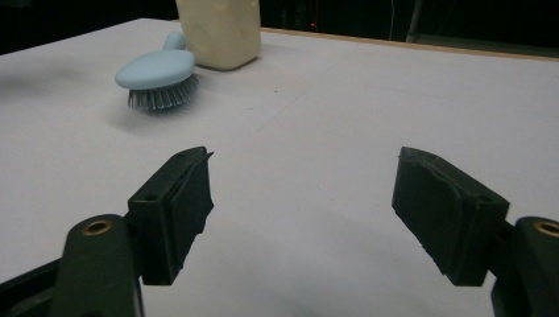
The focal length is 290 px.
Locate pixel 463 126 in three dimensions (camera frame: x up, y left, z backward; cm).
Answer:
(2.7, -15.7, -24.3)

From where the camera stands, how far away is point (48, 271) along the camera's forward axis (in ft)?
0.200

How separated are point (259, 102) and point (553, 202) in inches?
9.33

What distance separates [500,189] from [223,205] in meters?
0.178

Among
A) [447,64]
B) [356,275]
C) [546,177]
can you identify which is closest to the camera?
[356,275]

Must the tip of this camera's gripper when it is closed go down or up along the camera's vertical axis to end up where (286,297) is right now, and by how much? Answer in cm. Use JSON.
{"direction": "down", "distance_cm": 5.9}

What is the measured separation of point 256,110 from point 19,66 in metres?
0.389

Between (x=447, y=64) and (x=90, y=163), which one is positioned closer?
(x=90, y=163)

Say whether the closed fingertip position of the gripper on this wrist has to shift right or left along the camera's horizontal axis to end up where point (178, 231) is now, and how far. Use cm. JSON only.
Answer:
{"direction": "left", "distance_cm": 3.5}

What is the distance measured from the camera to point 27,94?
33.5 cm

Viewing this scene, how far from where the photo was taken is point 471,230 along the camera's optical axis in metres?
0.069

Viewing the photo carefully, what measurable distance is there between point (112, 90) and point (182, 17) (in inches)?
4.70

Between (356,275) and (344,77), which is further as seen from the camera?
(344,77)

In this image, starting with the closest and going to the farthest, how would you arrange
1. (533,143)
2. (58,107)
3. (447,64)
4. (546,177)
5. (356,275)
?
1. (356,275)
2. (546,177)
3. (533,143)
4. (58,107)
5. (447,64)

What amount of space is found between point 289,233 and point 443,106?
0.207 metres

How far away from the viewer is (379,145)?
0.226m

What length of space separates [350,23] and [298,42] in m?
1.441

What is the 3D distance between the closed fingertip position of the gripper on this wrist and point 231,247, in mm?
71

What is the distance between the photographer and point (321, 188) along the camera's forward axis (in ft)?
0.628

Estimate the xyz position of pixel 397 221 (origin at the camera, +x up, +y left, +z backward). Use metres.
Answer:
(-0.037, -0.069, -0.167)

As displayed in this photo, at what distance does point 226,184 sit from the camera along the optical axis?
198 mm

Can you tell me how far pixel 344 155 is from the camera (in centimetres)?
21.8

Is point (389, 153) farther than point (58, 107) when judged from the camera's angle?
No

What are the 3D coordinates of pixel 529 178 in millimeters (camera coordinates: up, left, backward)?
(-14, -167, -190)

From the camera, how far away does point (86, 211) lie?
182 millimetres

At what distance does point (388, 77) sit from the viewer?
32.8 cm

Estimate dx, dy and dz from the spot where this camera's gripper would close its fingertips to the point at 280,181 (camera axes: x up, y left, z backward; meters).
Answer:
(-0.009, 0.008, -0.085)
